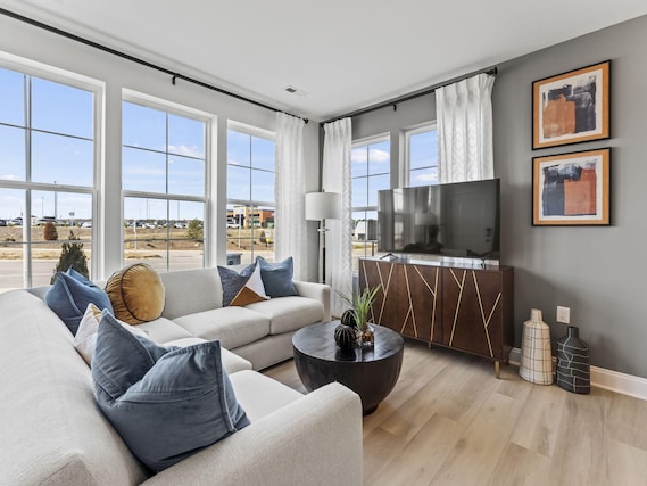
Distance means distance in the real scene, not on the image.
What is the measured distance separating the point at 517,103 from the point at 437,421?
8.58 ft

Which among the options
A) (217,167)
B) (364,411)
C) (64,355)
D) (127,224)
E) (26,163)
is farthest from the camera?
(217,167)

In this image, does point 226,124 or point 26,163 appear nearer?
point 26,163

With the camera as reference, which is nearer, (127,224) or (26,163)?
(26,163)

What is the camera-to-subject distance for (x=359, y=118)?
398 centimetres

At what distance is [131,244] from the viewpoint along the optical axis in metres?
2.88

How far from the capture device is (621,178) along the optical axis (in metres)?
2.32

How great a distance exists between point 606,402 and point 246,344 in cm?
254

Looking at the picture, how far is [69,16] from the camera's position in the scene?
2.21m

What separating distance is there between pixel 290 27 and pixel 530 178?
7.41 ft

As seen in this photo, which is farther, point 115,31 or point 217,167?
point 217,167

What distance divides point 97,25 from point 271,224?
237 centimetres

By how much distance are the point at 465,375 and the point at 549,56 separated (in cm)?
265

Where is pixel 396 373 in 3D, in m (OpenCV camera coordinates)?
(0.44, 0.80, 1.96)

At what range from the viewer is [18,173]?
7.66ft

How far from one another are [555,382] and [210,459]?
8.73ft

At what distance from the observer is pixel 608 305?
2375mm

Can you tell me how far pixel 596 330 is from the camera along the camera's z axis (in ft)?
7.96

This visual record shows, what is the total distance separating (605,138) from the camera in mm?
2366

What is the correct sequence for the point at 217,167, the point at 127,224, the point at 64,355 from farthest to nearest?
the point at 217,167 → the point at 127,224 → the point at 64,355

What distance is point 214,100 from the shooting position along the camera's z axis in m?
3.30

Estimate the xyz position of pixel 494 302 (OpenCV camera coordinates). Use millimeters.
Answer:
(1335, 463, 2526)

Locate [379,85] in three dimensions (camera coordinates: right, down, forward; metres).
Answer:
(0.57, -1.60, 3.27)
